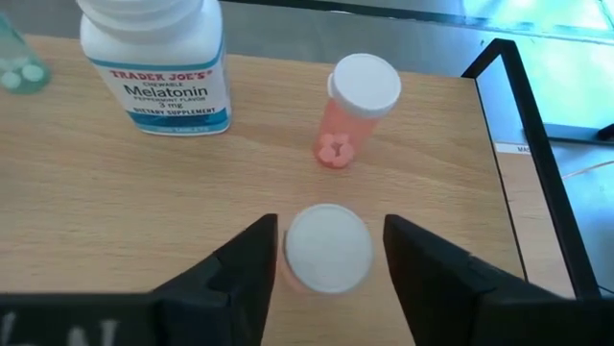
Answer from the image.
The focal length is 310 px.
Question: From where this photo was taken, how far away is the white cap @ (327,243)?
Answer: I'd estimate 8.8 centimeters.

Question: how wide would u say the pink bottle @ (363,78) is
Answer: I'd put it at 2.4 centimeters.

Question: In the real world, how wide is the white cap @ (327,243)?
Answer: I'd put it at 2.5 centimeters.

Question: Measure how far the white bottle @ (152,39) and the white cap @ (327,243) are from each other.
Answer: roughly 9.4 centimeters

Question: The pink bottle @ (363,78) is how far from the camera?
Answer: 11.6 centimeters or so.

